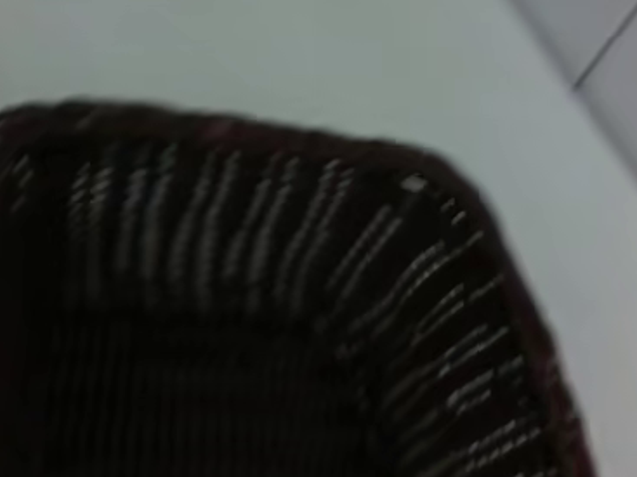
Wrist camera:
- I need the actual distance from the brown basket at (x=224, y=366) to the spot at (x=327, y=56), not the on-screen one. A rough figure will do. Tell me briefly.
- About 219 mm, straight-line.
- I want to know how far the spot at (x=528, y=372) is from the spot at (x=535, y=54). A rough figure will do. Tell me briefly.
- Roughly 333 mm.
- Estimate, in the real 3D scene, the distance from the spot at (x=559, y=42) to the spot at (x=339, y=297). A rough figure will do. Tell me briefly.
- My estimate is 299 mm.
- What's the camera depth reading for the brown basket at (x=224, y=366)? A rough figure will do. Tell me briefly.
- About 405 mm from the camera.
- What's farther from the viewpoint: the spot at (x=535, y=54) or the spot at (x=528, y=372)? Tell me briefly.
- The spot at (x=535, y=54), I'd say.
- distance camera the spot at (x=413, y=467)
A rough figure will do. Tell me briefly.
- About 395 mm from the camera.
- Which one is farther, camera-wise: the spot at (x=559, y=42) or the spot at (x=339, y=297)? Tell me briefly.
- The spot at (x=559, y=42) is the more distant one.
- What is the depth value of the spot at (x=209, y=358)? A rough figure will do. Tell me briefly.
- Approximately 404 mm.
